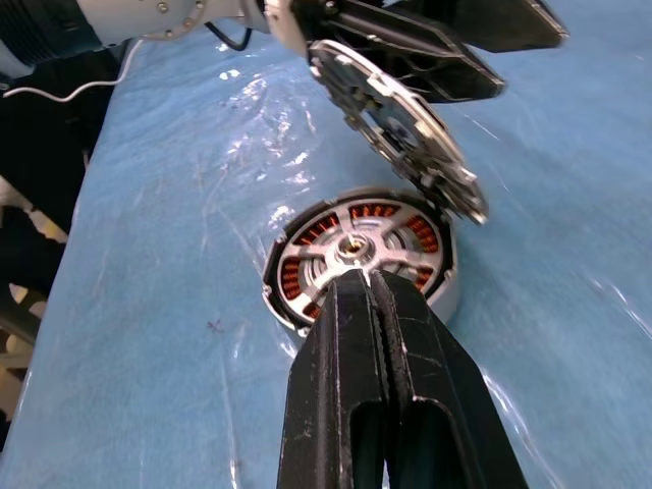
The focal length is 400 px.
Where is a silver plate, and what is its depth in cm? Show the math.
Position in the image: (397, 121)
Edge pixels: (315, 43), (487, 211)
Span in the image = sqrt((487 - 315)**2 + (211 - 43)**2) = 240 px
Actual span ~ 8.7 cm
Distance from the camera = focal length * actual span / span in the image = 400 * 8.7 / 240 = 14.5 cm
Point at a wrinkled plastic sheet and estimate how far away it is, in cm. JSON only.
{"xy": [157, 379], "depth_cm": 20.5}
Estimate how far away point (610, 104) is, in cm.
25.1
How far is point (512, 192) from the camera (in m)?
0.23
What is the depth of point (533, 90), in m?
0.29
